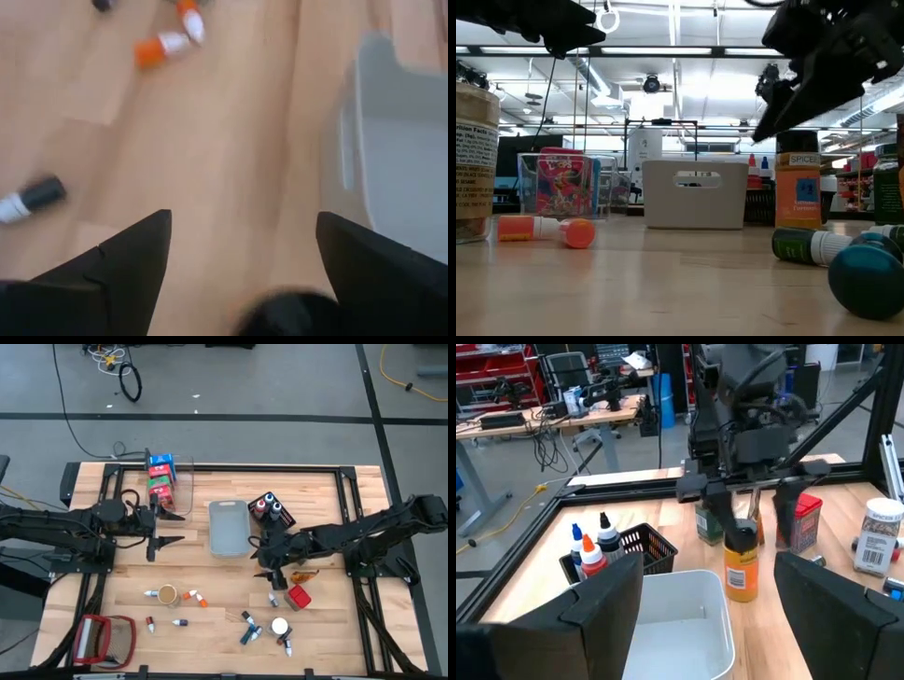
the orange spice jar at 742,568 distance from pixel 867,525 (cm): 18.3
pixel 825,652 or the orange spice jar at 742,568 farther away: orange spice jar at 742,568
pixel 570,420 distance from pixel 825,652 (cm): 206.1
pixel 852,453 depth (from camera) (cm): 275.7
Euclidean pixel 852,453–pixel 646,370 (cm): 233.6
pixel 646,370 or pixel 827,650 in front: pixel 827,650
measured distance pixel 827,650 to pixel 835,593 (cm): 1.6
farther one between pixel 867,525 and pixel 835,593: pixel 867,525
